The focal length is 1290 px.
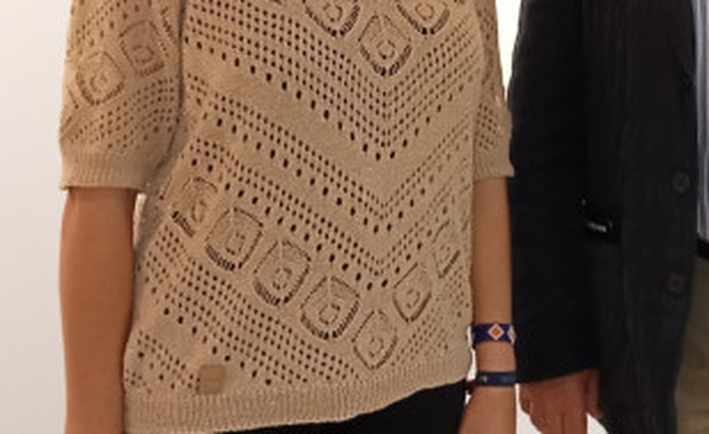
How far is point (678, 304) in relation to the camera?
138cm

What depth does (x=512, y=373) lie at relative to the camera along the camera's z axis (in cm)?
135

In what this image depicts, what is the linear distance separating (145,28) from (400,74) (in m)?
0.23

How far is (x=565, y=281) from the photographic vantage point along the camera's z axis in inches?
58.7

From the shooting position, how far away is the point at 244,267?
1.16 meters

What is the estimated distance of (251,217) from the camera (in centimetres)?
115

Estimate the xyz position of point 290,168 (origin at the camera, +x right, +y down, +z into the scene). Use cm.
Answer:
(-5, -4, 115)

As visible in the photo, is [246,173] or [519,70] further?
[519,70]

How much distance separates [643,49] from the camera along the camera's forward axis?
1382 mm

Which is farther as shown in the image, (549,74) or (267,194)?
(549,74)

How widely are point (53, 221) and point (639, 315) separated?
3.37 feet

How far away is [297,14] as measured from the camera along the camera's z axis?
3.75 feet

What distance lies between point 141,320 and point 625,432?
60cm

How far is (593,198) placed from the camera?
1.50 m

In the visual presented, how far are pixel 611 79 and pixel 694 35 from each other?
0.11 metres

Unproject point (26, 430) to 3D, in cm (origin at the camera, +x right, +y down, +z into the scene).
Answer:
(-50, 33, 213)

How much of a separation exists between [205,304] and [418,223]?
21 centimetres

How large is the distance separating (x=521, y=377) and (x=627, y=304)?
175 mm

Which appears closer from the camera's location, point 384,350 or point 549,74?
point 384,350

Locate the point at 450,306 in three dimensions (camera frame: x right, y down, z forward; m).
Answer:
(0.09, 0.09, 1.26)

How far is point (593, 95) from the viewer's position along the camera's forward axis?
58.0 inches
